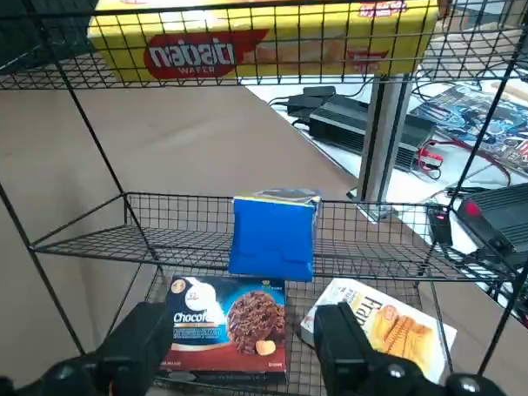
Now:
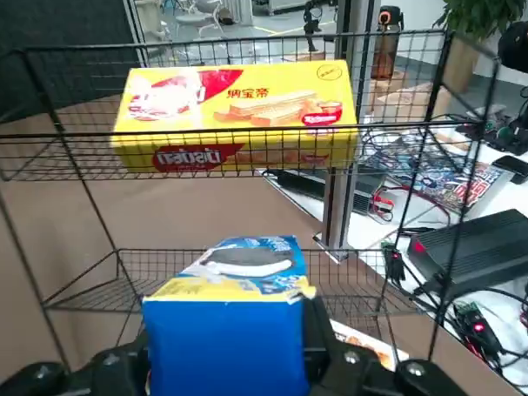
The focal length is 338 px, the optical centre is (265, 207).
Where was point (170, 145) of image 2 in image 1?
[167, 34]
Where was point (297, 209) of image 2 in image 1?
[332, 164]
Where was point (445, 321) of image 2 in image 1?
[500, 295]
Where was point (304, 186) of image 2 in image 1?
[340, 138]
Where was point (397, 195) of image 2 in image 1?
[447, 151]
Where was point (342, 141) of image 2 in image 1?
[412, 24]
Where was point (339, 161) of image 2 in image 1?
[404, 60]
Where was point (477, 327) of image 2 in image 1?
out of view
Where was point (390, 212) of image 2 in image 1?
[438, 169]
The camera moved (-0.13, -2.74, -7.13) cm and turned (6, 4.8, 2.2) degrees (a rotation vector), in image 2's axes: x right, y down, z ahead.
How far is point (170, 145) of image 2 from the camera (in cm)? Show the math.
In image 1: (167, 34)
Lens distortion: small
Without the rotation = (167, 34) rotated by (-6, -4.8, -2.2) degrees = (135, 77)
Shift in y = 77 − 145 = -68 px
Pixels from centre = 77 − 207 = -130 px
Depth = (focal length × move down − pixels from centre × move ahead) / shift = (338 × (-2.74) − (-130) × (-7.13)) / (-68) = (-926.12 − 926.9) / (-68) = -1853.02 / (-68) = 27.3 cm
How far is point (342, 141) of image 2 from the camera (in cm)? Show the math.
In image 1: (412, 24)
Lens distortion: small
Without the rotation = (412, 24) rotated by (-6, -4.8, -2.2) degrees = (367, 68)
Shift in y = 68 − 141 = -73 px
Pixels from centre = 68 − 207 = -139 px
Depth = (focal length × move down − pixels from centre × move ahead) / shift = (338 × (-2.74) − (-139) × (-7.13)) / (-73) = (-926.12 − 991.07) / (-73) = -1917.19 / (-73) = 26.3 cm
